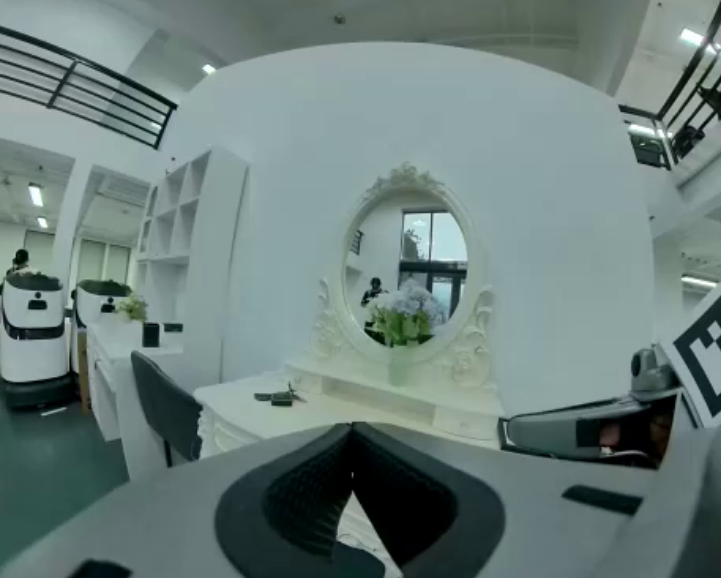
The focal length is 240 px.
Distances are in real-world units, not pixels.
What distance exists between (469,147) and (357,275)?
636 millimetres

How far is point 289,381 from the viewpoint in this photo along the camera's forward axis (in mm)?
809

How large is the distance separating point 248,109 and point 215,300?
1433mm

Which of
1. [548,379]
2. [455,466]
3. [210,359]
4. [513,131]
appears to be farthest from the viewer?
[210,359]

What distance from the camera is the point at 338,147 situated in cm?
102.0

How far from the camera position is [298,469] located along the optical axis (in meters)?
0.063

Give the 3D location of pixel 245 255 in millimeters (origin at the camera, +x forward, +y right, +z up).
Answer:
(1225, -630, 196)

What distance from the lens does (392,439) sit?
84mm

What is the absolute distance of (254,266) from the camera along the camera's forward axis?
118.2cm

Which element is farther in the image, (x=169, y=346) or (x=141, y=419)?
(x=169, y=346)

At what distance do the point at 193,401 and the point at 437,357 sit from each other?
0.795 m

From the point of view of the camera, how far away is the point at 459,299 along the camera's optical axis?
2.435ft

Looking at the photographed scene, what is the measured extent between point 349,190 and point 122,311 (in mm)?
1309

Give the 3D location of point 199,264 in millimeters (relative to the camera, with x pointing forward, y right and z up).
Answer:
(1089, -833, 142)

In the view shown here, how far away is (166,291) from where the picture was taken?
1.420 metres

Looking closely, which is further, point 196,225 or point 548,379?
point 196,225

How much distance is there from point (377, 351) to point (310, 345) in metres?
0.292

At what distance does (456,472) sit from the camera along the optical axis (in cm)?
6.0

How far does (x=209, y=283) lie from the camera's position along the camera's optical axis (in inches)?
45.03

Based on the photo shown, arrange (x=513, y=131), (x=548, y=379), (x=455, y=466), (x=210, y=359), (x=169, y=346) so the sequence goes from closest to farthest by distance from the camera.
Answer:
(x=455, y=466), (x=548, y=379), (x=513, y=131), (x=169, y=346), (x=210, y=359)

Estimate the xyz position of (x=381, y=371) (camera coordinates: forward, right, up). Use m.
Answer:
(0.798, 0.074, -0.288)

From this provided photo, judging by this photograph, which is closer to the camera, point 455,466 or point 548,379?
point 455,466

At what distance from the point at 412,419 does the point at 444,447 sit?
2.221 feet
